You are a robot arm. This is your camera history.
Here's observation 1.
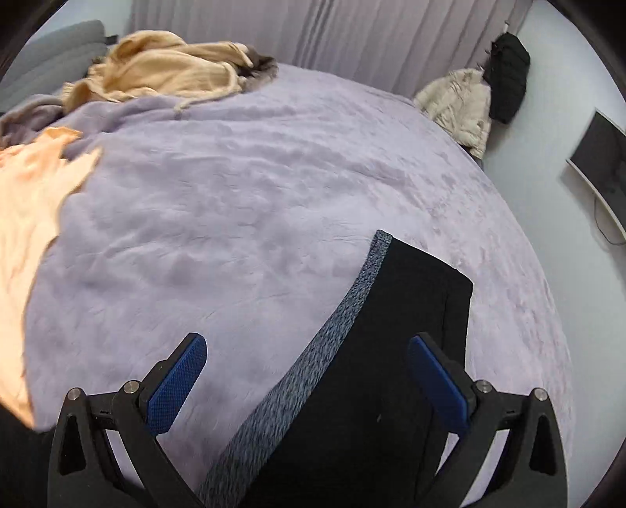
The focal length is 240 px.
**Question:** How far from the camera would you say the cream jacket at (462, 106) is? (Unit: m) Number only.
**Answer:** 1.107

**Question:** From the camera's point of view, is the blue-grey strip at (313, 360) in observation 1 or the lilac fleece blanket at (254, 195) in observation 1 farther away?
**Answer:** lilac fleece blanket

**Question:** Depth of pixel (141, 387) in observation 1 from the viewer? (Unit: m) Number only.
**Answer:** 0.061

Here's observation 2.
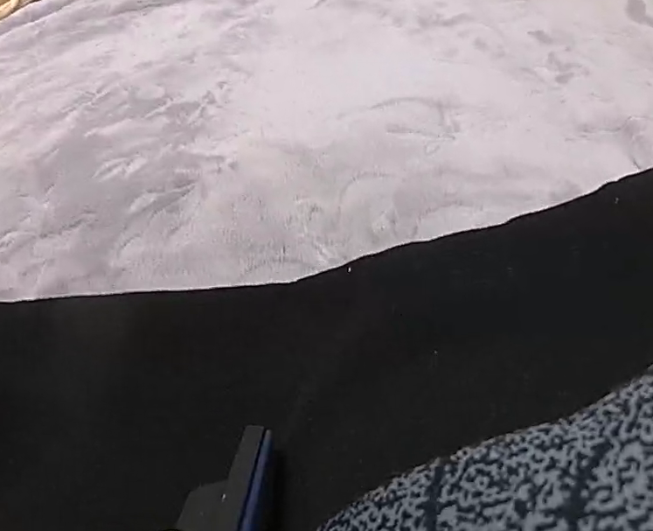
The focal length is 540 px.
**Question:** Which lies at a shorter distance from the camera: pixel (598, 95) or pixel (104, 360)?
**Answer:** pixel (104, 360)

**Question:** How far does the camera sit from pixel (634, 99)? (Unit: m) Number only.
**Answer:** 0.269

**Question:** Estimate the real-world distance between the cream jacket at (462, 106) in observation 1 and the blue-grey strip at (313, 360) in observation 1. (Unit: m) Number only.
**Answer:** 1.820

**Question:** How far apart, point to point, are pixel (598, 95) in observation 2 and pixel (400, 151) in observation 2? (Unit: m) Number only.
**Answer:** 0.141

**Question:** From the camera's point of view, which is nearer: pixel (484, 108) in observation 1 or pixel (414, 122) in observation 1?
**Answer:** pixel (414, 122) in observation 1

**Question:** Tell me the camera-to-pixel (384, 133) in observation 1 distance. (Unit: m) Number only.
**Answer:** 0.529

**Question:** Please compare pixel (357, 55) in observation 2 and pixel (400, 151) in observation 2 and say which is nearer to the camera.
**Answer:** pixel (400, 151) in observation 2

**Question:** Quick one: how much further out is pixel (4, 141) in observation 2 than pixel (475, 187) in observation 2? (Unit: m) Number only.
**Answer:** 0.136

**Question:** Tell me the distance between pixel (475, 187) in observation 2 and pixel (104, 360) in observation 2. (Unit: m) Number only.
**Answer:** 0.148

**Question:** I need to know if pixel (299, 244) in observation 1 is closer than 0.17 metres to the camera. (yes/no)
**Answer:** no

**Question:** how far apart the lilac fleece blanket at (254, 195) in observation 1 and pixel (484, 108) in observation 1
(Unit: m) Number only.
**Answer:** 1.651

